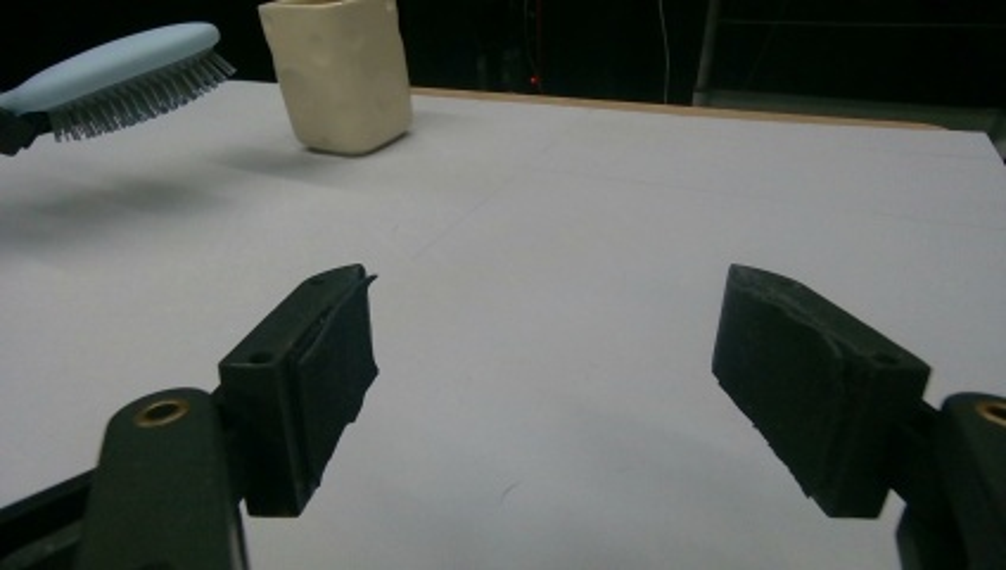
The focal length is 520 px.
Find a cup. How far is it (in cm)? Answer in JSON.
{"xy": [338, 70], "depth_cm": 36.2}
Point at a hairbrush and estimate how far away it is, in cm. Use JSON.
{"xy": [112, 72], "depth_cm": 29.6}
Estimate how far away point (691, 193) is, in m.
0.314
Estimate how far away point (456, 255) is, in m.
0.271
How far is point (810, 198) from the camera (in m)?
0.300
